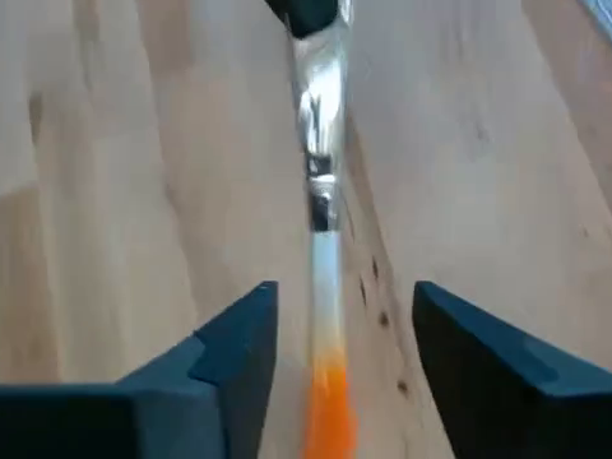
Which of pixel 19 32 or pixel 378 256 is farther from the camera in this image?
pixel 19 32

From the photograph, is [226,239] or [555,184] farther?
[226,239]

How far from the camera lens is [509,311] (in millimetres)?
154

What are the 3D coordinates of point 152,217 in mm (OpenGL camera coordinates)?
(-78, 6, -211)

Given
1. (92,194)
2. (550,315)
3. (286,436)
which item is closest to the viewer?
(550,315)

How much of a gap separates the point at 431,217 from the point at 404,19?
0.089m

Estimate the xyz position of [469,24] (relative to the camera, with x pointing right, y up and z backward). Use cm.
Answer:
(6.9, 8.6, -17.2)

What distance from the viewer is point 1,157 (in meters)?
0.252

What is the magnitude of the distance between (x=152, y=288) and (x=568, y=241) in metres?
0.183

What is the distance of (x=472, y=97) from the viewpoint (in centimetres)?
16.8

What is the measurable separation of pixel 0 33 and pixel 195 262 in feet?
0.700

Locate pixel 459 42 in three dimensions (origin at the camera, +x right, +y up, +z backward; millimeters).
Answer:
(65, 79, -173)

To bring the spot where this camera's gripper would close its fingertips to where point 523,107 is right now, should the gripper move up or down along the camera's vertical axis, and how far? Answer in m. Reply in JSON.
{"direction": "up", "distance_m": 0.067}

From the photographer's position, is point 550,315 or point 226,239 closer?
point 550,315

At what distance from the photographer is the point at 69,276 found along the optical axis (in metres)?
0.224

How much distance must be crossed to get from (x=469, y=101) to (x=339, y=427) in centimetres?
14.4

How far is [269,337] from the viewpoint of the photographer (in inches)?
3.48

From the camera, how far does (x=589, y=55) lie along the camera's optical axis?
0.156 meters

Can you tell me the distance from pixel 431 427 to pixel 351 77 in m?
0.151

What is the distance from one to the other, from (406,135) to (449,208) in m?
0.036

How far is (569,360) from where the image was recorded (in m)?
0.065

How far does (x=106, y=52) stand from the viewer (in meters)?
0.237

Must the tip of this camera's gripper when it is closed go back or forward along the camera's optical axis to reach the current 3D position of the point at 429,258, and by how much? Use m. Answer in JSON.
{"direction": "forward", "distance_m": 0.057}

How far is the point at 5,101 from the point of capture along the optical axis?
25.8cm

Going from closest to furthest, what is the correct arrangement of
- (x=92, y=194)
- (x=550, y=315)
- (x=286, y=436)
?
(x=550, y=315), (x=286, y=436), (x=92, y=194)

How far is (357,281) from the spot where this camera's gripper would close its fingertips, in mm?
65

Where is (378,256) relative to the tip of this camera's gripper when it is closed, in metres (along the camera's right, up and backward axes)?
(0.017, 0.007, -0.063)
